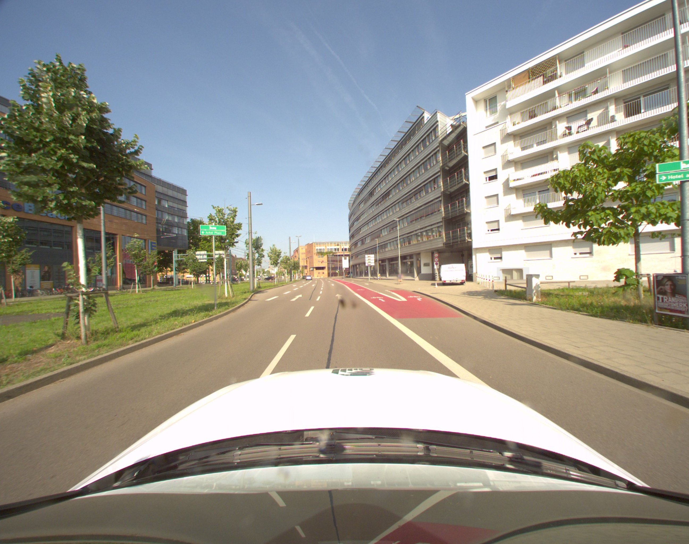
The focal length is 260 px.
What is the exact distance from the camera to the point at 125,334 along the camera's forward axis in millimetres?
6038

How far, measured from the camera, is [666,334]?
504 cm

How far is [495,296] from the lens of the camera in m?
13.1

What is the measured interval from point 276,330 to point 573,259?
27954 millimetres

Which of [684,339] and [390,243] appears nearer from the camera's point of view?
[684,339]

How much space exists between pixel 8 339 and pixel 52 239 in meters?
46.5

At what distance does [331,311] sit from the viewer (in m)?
10.6

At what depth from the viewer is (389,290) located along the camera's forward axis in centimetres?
2456

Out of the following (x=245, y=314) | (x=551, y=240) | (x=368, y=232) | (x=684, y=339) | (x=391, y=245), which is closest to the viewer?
(x=684, y=339)

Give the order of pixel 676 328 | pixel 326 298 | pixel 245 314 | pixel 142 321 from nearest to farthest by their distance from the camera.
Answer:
pixel 676 328 < pixel 142 321 < pixel 245 314 < pixel 326 298

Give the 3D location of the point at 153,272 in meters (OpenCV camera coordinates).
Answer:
(-36.01, 0.31, 47.35)

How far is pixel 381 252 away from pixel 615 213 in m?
46.3

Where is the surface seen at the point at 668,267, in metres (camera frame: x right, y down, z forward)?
(24.25, -0.21, 19.59)

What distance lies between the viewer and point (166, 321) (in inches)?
330

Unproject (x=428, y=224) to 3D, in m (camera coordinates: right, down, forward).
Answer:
(11.15, -6.43, 36.26)

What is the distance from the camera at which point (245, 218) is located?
82.9 feet

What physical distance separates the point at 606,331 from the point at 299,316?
8428 mm

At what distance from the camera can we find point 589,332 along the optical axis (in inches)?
217

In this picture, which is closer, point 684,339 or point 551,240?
point 684,339

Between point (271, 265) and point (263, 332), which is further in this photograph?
point (271, 265)

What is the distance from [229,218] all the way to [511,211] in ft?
86.1

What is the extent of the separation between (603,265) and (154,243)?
247ft

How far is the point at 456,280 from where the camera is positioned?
978 inches
